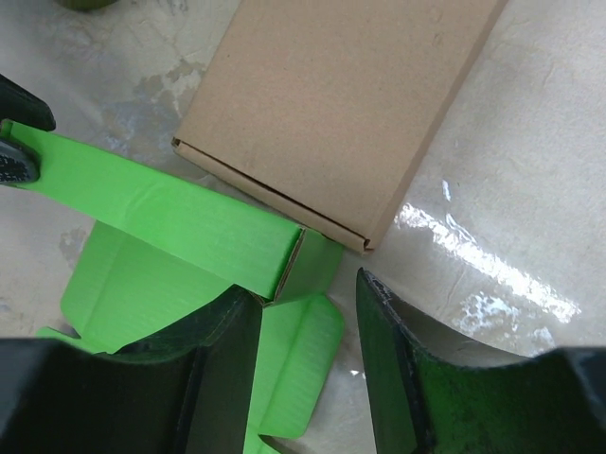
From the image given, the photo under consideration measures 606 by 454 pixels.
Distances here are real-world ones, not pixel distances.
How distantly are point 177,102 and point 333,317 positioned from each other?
0.149 meters

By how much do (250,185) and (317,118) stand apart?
0.036 metres

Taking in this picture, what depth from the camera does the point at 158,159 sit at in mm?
214

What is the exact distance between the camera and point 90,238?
21.6 cm

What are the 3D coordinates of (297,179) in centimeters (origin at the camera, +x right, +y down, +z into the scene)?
(-0.5, -2.0, 14.0)

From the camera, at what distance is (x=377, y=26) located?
13.5cm

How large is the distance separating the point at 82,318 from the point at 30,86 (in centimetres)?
15.6

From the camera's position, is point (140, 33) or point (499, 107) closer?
point (499, 107)

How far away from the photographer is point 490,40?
174mm

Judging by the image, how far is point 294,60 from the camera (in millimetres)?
142

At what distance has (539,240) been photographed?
0.543 ft

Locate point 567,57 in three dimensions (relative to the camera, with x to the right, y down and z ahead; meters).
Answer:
(0.116, -0.079, 0.166)

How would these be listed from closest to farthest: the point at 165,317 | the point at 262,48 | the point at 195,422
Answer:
1. the point at 195,422
2. the point at 262,48
3. the point at 165,317

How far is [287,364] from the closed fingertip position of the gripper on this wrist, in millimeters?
60

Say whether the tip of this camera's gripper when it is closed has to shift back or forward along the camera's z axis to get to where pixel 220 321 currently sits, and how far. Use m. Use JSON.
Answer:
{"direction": "back", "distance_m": 0.058}

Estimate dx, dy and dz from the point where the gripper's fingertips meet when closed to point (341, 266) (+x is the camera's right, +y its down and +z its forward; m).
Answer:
(0.017, -0.001, 0.037)

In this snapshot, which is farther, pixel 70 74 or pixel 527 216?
pixel 70 74

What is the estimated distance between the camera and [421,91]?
0.130m

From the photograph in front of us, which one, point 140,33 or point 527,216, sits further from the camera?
point 140,33

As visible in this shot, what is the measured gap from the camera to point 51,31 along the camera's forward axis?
0.238 m

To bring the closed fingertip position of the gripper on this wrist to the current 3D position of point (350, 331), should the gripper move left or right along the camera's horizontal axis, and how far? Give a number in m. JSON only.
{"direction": "right", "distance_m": 0.021}

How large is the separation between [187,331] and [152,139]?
16.6 centimetres

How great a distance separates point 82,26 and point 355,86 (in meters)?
0.202

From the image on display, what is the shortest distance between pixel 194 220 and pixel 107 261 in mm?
126

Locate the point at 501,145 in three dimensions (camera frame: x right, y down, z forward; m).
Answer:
(0.088, -0.041, 0.171)

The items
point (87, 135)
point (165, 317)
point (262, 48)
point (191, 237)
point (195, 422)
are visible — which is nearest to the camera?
point (195, 422)

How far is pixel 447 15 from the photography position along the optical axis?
12.9cm
